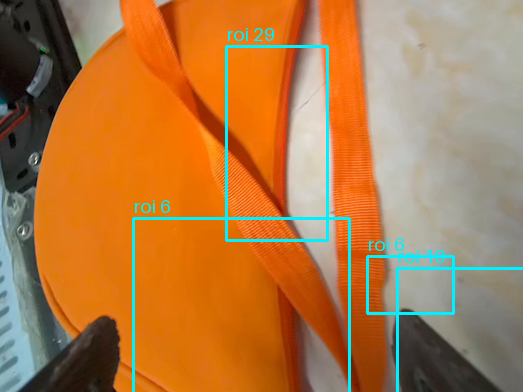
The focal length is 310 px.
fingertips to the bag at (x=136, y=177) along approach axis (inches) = 4.3
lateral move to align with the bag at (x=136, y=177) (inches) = 3.1 to the left
